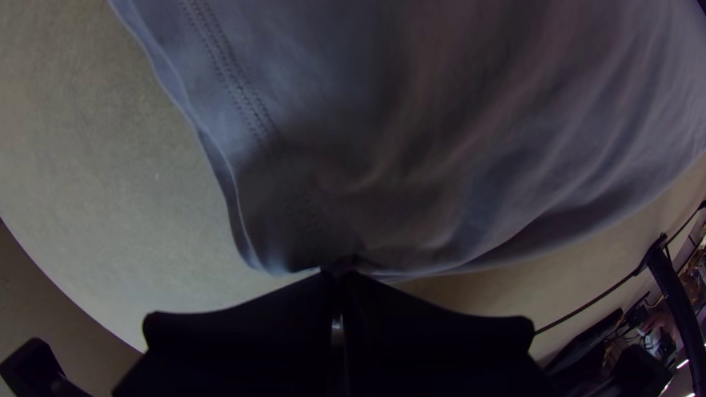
Q: When you look at this photo, can you tell me which of the two, point (198, 122) or point (524, 267), is positioned farther away from the camera that took it?
A: point (524, 267)
Q: If I drew a straight line from point (379, 138) to the t-shirt at (451, 128), how long would it be, in centimeters?
A: 2.3
Q: Camera distance of the t-shirt at (451, 128), in centimeters?
A: 8.0
Q: How distant is point (524, 267) from point (200, 238), in centimeters?
A: 17.1
Q: Which one is more distant from the lens: point (200, 238) or point (313, 130)?
A: point (200, 238)
Q: I want to know how far point (504, 156) is from the camera. (in centimeters)
A: 8.7
